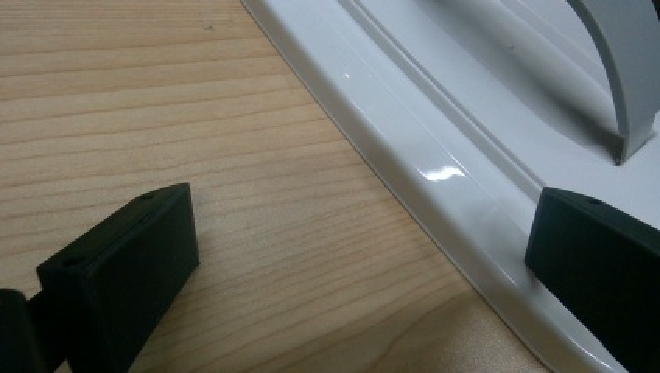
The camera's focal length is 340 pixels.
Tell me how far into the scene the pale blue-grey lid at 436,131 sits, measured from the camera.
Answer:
0.129 metres
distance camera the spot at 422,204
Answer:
0.115 metres
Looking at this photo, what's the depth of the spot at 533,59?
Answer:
0.159 metres
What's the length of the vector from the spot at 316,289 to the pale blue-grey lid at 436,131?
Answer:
0.074 metres
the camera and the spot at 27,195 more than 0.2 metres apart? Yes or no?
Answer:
no
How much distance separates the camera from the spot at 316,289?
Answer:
0.101 metres
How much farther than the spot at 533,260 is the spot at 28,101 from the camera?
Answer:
0.029 metres
